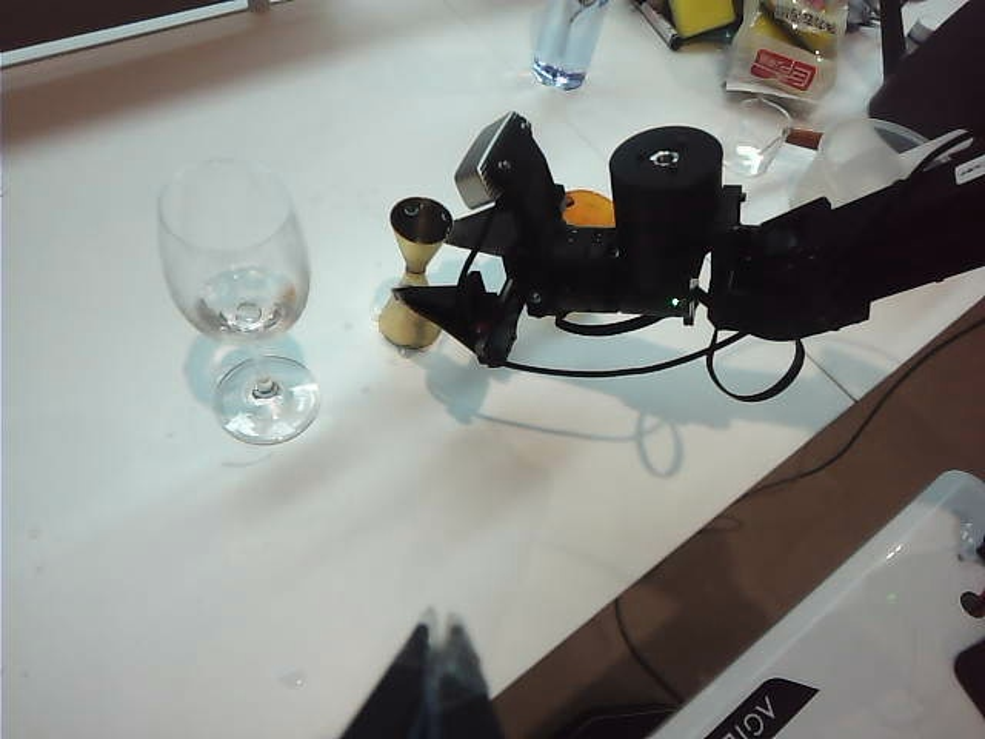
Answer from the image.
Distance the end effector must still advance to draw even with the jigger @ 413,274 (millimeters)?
approx. 428 mm
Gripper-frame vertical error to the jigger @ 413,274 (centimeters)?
11.1 cm down
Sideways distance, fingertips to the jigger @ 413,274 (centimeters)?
6.4 cm left
